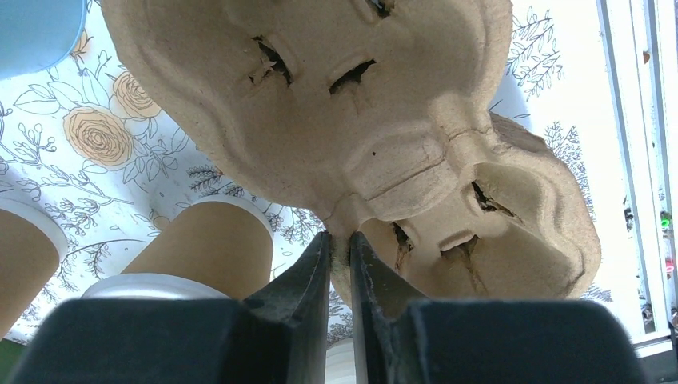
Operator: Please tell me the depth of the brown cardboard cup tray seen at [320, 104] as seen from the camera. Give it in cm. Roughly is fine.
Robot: It's roughly 13 centimeters from the lens.
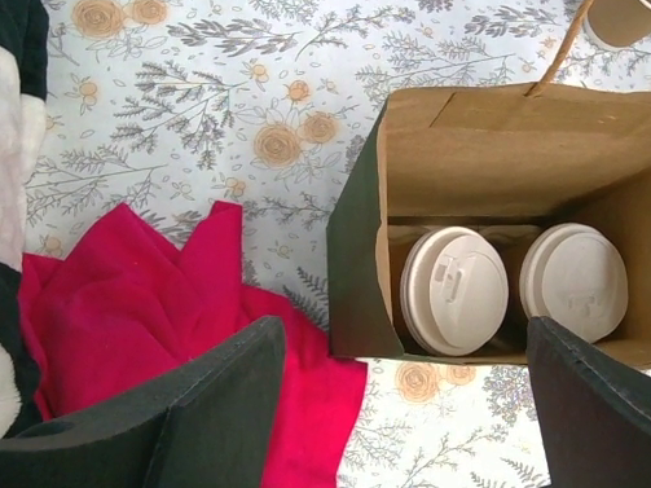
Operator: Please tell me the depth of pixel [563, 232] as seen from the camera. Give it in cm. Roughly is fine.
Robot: It's roughly 38 centimeters from the lens.
